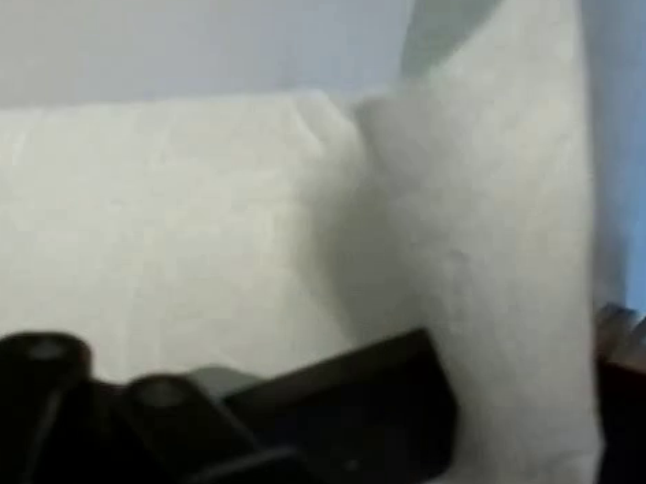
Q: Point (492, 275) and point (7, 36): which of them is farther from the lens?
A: point (7, 36)
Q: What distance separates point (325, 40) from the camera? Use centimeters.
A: ~37.3 cm
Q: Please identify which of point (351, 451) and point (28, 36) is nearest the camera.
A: point (351, 451)
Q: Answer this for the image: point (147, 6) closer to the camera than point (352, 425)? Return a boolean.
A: false
